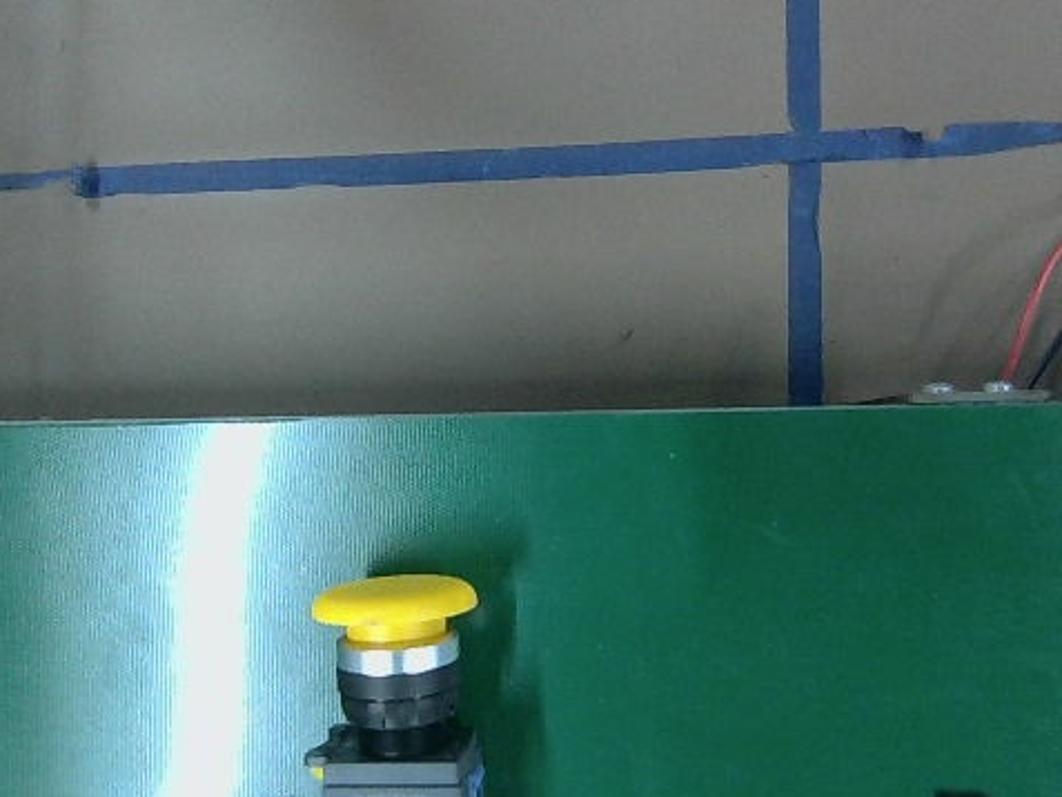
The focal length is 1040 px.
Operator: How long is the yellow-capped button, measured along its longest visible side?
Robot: Approx. 4 cm.
